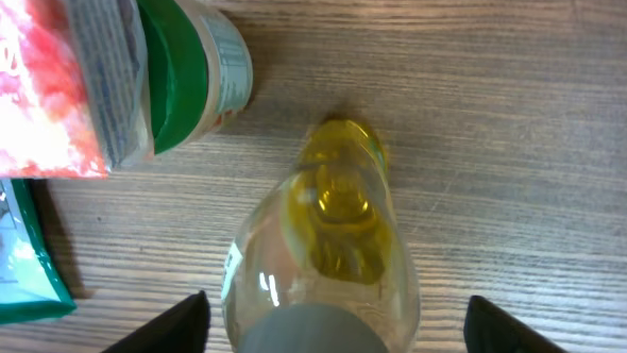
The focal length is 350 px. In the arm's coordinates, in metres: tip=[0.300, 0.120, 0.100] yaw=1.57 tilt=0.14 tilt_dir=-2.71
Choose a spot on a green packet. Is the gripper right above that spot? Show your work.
Green packet: at (34, 293)
Where the gripper would land: (348, 187)
Offset right in the picture ≈ -0.215 m
Offset up in the picture ≈ -0.082 m
Picture right, in the arm's axes = (cos(yaw), sin(yaw)) = (cos(1.57), sin(1.57)) = (0.001, 1.000)
Picture up, in the arm's axes = (-sin(yaw), cos(yaw)) = (-1.000, 0.001)
Move = offset right × picture right + offset up × picture up = -0.215 × (0.001, 1.000) + (-0.082) × (-1.000, 0.001) = (0.082, -0.215) m
Goal = tip + move = (0.300, 0.120) + (0.082, -0.215) = (0.382, -0.095) m
Distance to move = √(0.082² + (-0.215)²) = 0.230 m
Lined up (within 0.02 m)? 0.230 ≥ 0.02, so no
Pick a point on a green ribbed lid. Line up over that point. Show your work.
Green ribbed lid: at (178, 65)
Where the gripper would land: (348, 187)
Offset right in the picture ≈ -0.053 m
Offset up in the picture ≈ 0.065 m
Picture right, in the arm's axes = (cos(yaw), sin(yaw)) = (cos(1.57), sin(1.57)) = (0.001, 1.000)
Picture up, in the arm's axes = (-sin(yaw), cos(yaw)) = (-1.000, 0.001)
Move = offset right × picture right + offset up × picture up = -0.053 × (0.001, 1.000) + 0.065 × (-1.000, 0.001) = (-0.065, -0.053) m
Goal = tip + move = (0.300, 0.120) + (-0.065, -0.053) = (0.235, 0.067) m
Distance to move = √((-0.065)² + (-0.053)²) = 0.084 m
Lined up before moving (within 0.02 m)? 0.084 ≥ 0.02, so no
